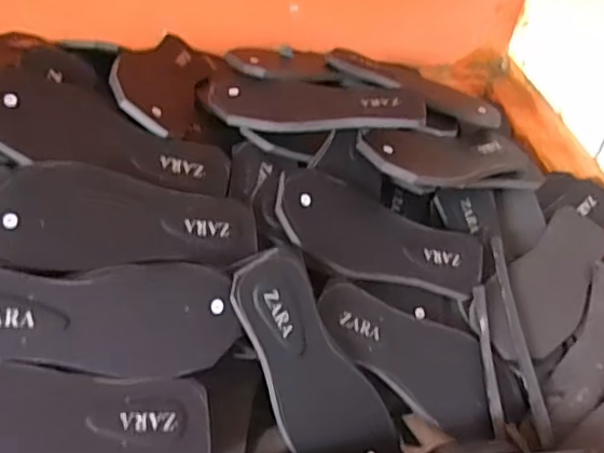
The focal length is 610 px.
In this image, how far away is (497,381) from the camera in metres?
0.639

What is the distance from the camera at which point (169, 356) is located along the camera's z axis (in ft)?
1.755

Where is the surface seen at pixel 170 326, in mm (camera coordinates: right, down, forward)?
(-116, 88, 542)

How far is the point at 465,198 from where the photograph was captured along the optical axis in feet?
2.500

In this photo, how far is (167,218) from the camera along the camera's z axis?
1.939ft

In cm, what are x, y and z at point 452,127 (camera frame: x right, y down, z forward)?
(19.8, -13.0, 80.6)

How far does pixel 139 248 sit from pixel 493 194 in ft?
1.481

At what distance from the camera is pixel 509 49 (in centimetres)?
106.5

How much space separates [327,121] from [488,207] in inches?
9.45

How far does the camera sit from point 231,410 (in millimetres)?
582

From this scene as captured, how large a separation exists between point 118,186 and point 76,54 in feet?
0.660

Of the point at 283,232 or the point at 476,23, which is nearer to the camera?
the point at 283,232

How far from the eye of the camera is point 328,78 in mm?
871

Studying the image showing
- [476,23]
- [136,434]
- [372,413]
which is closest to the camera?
[136,434]

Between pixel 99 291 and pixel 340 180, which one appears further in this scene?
pixel 340 180

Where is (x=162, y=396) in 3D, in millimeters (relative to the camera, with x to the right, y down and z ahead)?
(-120, 145, 524)

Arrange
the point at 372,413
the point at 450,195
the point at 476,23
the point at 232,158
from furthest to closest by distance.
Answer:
1. the point at 476,23
2. the point at 450,195
3. the point at 232,158
4. the point at 372,413

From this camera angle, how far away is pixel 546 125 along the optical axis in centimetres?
98.0

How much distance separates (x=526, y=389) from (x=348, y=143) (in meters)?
0.334

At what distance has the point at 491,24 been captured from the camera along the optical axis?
1034 millimetres

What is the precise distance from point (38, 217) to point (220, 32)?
0.517 meters

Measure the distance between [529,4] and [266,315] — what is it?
0.741 m

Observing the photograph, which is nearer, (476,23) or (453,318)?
(453,318)
